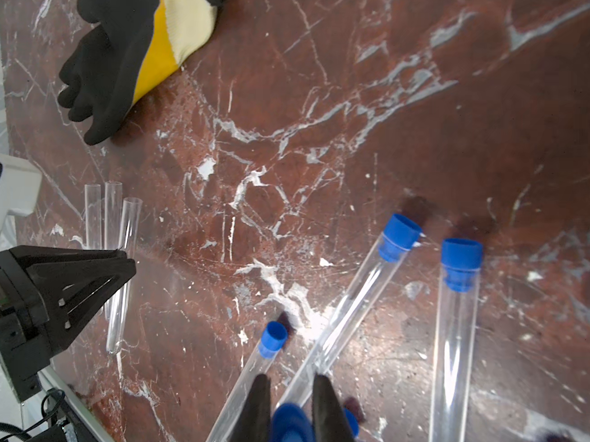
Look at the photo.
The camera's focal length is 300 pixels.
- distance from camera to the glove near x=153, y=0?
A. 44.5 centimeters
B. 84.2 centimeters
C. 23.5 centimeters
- C.
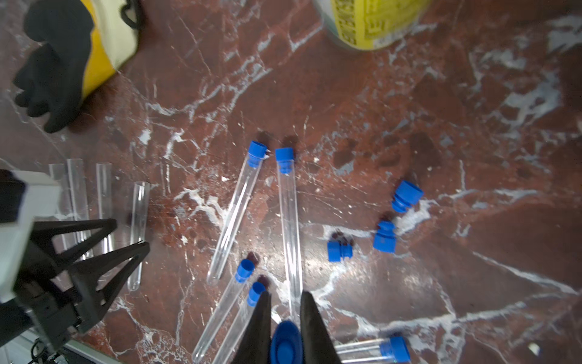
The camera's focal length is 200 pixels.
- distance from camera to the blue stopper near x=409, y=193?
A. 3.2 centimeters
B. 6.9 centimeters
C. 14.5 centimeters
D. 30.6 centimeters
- C.
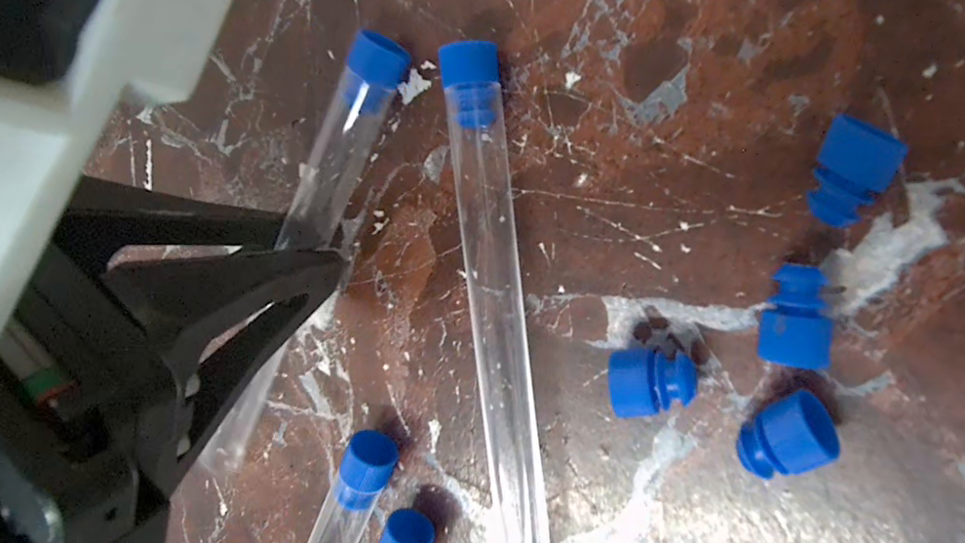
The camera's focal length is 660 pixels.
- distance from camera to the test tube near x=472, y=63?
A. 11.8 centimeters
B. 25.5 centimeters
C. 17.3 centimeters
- C.
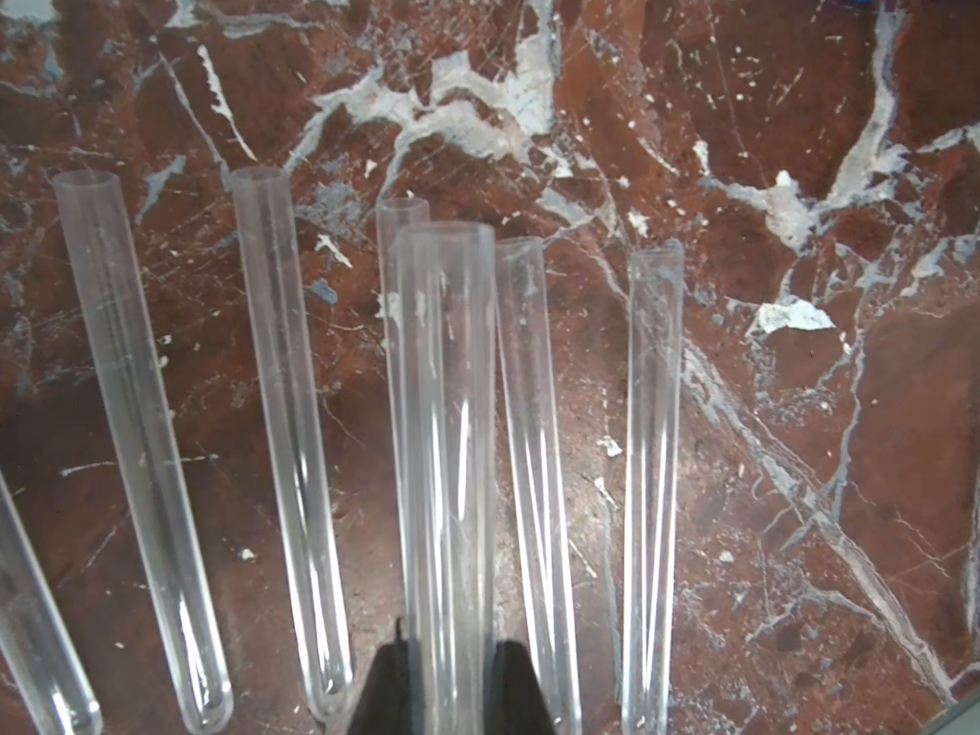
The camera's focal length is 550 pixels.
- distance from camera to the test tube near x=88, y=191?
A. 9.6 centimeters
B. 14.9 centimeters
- B.
